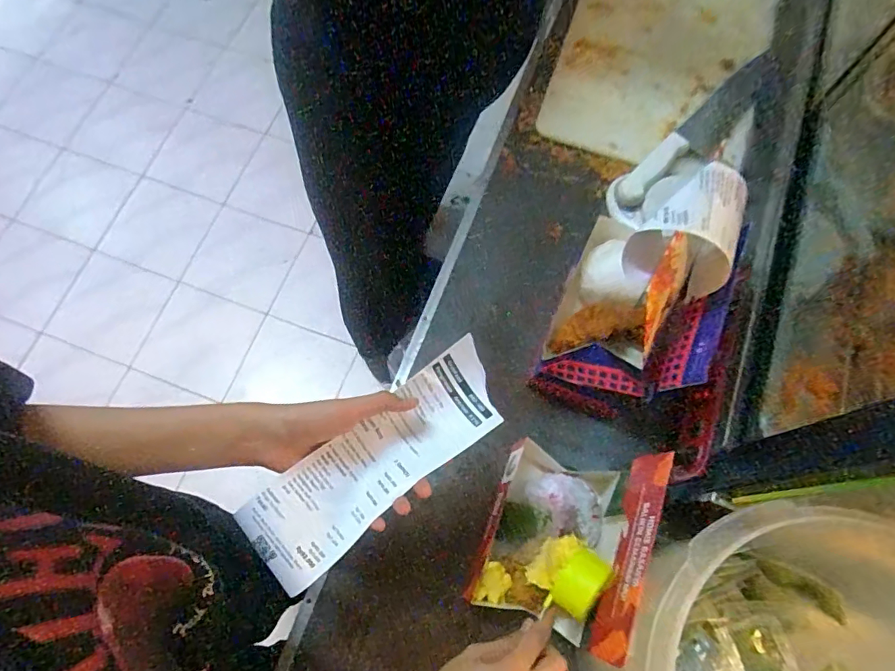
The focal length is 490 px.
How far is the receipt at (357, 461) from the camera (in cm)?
38.8
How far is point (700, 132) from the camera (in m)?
0.648
